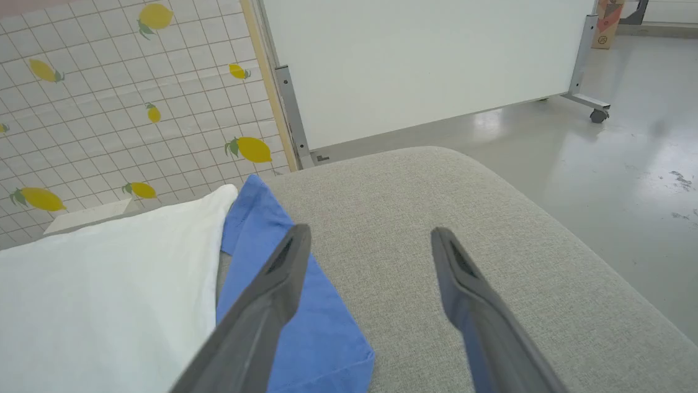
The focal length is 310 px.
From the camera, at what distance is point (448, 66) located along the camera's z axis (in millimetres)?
1039

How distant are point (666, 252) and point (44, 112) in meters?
1.485

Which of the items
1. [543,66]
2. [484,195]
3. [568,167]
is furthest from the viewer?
[543,66]

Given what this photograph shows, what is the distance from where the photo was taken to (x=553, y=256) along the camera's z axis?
0.887ft

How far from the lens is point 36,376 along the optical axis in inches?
8.51

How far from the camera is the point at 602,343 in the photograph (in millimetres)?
199

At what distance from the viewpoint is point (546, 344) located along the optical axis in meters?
0.204

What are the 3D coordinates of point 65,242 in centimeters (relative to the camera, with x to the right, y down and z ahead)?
(-33.4, 5.4, 36.0)

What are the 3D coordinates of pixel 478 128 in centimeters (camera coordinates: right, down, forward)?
(54.3, -28.2, 126.8)

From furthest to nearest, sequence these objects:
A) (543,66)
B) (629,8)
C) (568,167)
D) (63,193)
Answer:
(629,8), (543,66), (568,167), (63,193)

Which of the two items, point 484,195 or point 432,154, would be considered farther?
point 432,154

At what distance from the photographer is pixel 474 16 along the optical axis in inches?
38.12

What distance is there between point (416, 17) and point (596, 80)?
119.9 cm

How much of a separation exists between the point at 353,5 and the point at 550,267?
0.887 m

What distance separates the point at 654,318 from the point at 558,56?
1.215 metres

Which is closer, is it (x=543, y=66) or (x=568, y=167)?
(x=568, y=167)

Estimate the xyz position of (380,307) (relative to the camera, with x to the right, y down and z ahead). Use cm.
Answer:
(2.5, 8.7, 23.7)

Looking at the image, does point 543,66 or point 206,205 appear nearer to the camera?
point 206,205

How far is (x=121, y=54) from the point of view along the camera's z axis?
0.692 m

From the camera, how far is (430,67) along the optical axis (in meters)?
1.028

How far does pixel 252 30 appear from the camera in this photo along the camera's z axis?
722mm

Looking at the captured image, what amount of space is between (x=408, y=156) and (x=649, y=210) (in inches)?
30.75

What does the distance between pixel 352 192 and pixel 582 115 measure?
1.333 meters
